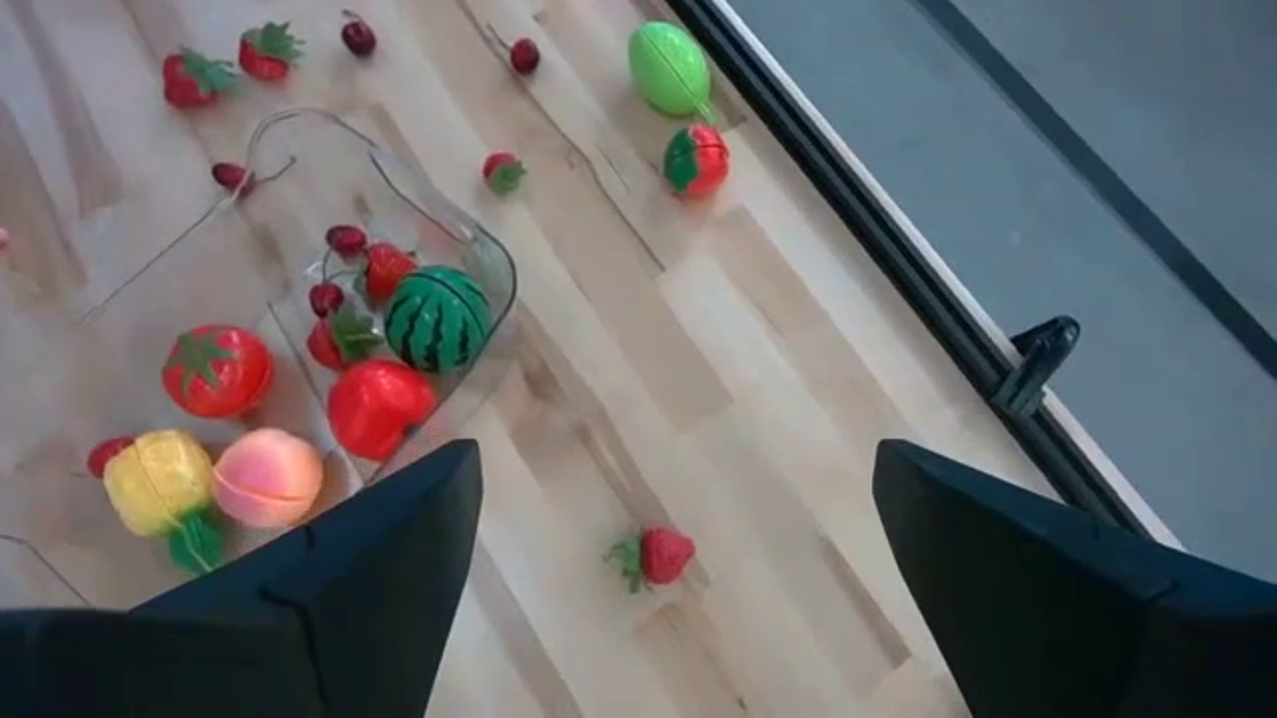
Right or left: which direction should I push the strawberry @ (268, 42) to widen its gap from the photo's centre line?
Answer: Left.
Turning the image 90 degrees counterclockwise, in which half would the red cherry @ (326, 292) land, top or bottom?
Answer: Bottom.
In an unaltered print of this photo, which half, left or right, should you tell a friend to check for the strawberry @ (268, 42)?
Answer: Left.
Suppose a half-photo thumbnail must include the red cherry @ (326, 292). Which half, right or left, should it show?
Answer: Left.
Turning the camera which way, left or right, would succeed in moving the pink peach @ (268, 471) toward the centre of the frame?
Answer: Left.
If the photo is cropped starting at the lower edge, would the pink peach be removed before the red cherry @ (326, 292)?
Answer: Yes.
